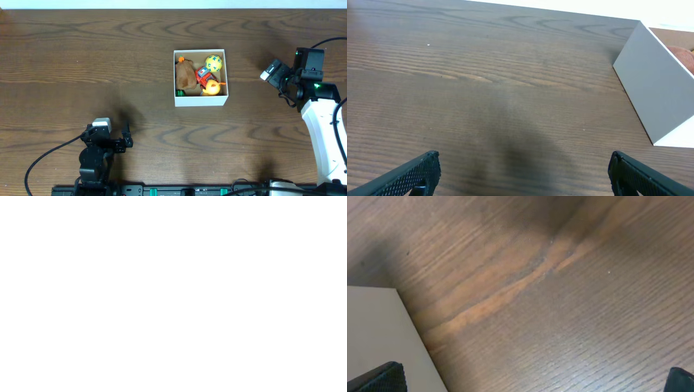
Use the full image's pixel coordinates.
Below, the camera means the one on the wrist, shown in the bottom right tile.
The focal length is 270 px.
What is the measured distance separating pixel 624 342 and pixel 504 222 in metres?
0.163

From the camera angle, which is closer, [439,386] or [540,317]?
[540,317]

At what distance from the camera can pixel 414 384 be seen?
0.259 m

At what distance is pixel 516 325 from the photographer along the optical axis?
26.8 centimetres

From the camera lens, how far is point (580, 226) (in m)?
0.251

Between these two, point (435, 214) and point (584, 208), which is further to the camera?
point (435, 214)

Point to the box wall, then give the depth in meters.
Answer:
(383,339), 0.257 meters

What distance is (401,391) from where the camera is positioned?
3.91 inches

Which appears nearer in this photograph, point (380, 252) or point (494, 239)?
point (494, 239)

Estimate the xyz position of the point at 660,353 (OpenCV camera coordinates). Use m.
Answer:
(0.119, 0.051, 0.227)

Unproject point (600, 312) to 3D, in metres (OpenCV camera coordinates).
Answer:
(0.072, 0.016, 0.244)

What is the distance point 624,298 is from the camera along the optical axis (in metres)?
0.237

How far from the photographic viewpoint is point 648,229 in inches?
9.15

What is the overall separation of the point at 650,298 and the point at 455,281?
0.631ft

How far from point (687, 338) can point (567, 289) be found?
0.358ft

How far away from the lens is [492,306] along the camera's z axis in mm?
276

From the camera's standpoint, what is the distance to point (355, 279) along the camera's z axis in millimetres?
333
